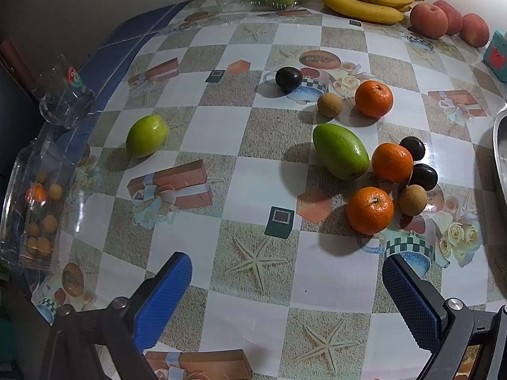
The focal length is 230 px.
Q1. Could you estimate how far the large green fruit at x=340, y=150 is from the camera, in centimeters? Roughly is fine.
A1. 17 centimeters

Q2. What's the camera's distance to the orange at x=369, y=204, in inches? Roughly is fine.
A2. 6 inches

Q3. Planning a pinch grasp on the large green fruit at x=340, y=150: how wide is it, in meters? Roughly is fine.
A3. 0.04 meters

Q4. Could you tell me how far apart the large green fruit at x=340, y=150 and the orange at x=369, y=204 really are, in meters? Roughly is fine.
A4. 0.05 meters

